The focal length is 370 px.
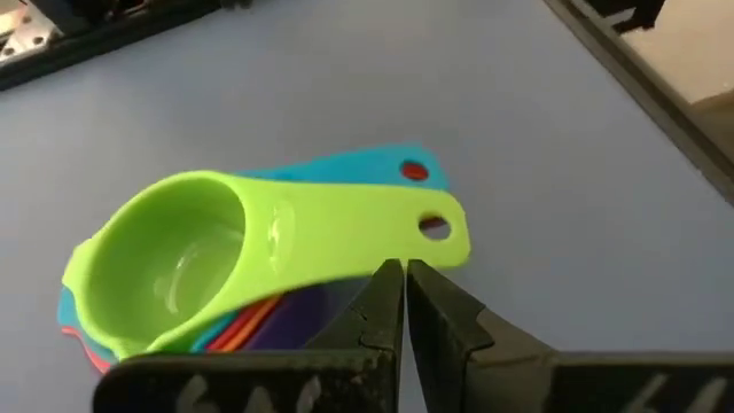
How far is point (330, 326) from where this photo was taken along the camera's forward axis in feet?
0.218

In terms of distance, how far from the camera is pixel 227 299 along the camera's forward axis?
109mm

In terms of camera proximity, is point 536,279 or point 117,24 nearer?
point 536,279

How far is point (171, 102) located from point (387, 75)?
17.0cm

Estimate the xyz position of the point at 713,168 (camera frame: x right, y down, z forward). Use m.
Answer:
(0.153, -0.019, 0.163)

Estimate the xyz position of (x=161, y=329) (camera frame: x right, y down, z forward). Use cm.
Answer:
(-7.3, 4.2, 12.9)

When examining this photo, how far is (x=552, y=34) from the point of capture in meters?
0.230

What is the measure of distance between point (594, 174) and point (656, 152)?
3.1cm

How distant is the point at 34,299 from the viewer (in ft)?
0.705

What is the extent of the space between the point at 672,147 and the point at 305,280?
182 mm

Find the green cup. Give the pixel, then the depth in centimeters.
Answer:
(184, 258), 14.6 centimeters

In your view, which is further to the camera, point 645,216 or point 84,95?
point 84,95

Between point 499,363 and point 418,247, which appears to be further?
point 418,247

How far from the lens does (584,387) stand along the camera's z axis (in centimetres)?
3.6

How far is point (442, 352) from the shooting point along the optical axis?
6.9 centimetres

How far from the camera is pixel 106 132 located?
284 millimetres

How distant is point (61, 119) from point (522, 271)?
37.1cm

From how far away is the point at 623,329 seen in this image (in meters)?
0.141
